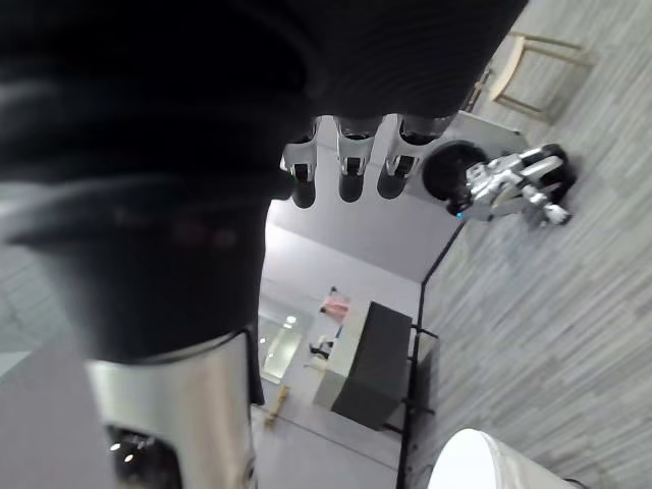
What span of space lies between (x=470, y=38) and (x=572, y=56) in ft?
8.977

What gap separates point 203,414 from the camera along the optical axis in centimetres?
7.1

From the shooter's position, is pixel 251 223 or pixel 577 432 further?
pixel 577 432

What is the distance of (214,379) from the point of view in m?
0.071

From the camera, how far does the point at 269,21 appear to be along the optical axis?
62 mm

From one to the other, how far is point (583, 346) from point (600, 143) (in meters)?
0.959

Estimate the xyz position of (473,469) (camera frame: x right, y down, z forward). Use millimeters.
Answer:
(347, 472, 681)

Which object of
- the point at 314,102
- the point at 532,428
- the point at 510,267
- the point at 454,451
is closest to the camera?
the point at 314,102

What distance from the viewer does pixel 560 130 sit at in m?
1.750

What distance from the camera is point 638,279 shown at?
2.993 feet

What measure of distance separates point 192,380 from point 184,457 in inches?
0.73

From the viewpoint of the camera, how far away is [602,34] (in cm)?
166.8

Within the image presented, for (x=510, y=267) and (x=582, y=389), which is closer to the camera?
(x=582, y=389)

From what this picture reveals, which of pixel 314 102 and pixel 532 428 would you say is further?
pixel 532 428

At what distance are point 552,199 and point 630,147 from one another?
0.347m

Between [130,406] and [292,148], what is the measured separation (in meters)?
0.096

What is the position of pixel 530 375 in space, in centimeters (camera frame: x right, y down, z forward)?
(85.2, 47.5, 122.9)

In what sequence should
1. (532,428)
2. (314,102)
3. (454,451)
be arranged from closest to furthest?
(314,102), (454,451), (532,428)

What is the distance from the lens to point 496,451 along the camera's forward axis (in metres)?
0.695

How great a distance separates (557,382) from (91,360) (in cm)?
140.1

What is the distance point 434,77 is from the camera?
68mm

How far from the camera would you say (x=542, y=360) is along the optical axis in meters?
1.194

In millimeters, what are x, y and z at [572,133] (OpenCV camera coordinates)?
(1363, -655, 1635)
